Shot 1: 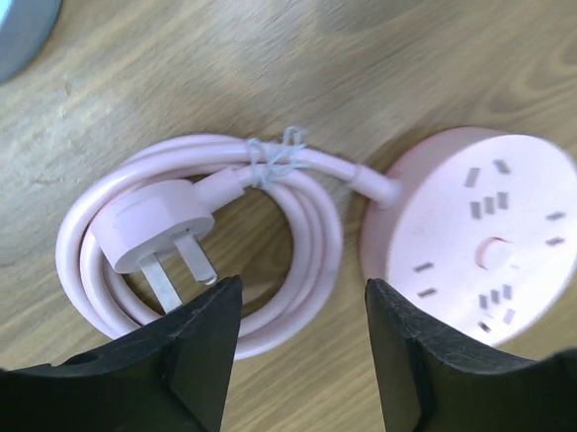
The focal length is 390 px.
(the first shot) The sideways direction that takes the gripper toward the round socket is right.
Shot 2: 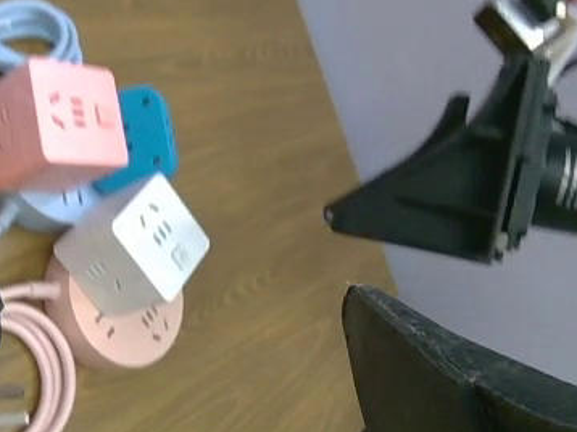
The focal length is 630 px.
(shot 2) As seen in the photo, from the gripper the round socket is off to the left.
